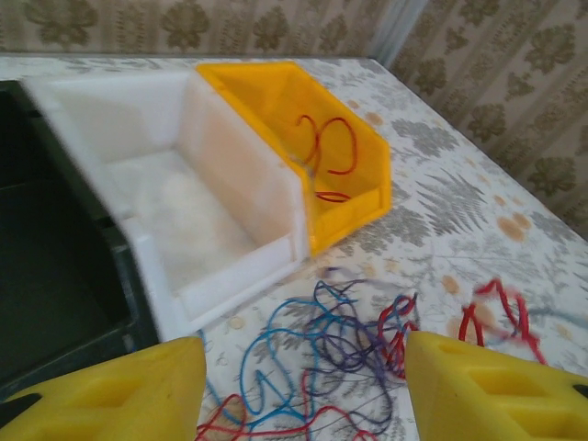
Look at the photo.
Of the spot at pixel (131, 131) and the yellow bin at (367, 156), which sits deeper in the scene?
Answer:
yellow bin at (367, 156)
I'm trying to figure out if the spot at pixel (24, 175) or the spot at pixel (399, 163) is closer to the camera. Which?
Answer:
spot at pixel (24, 175)
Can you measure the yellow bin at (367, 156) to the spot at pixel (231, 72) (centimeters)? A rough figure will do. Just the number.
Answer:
15
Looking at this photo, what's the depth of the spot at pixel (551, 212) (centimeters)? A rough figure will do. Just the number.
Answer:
54
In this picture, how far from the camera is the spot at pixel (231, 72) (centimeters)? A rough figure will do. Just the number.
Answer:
31
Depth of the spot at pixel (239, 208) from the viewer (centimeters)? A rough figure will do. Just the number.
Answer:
30
